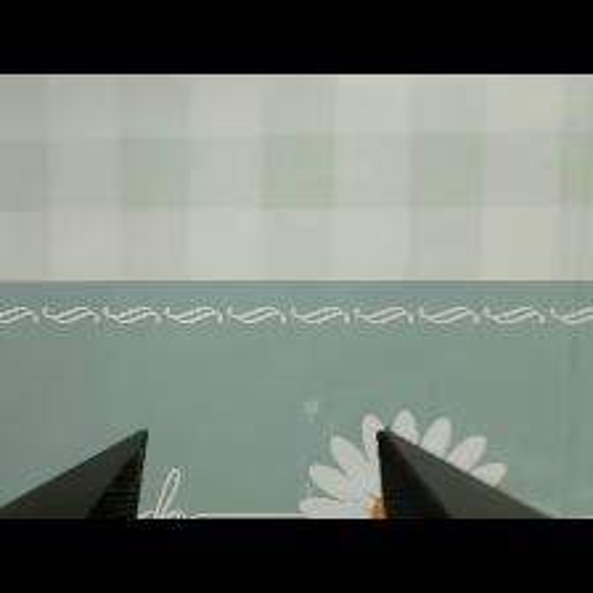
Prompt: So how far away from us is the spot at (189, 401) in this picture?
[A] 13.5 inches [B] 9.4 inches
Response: [A] 13.5 inches

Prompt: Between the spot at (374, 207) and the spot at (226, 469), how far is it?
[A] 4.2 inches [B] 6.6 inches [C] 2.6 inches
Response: [B] 6.6 inches

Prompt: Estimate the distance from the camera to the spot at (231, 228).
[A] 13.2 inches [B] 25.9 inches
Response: [A] 13.2 inches

